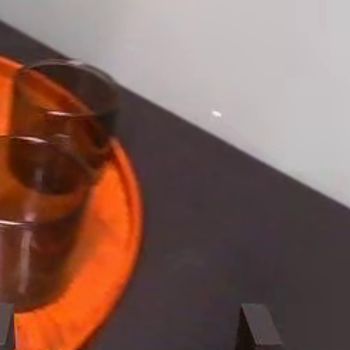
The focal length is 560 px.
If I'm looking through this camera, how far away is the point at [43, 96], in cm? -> I'd say 34.6 centimetres.
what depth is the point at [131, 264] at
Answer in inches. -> 11.6 inches, roughly.
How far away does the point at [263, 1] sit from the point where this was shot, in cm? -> About 39.8 centimetres from the camera.
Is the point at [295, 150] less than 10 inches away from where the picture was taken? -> No
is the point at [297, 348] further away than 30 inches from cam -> No
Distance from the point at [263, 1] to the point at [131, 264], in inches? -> Somewhere around 8.5 inches.
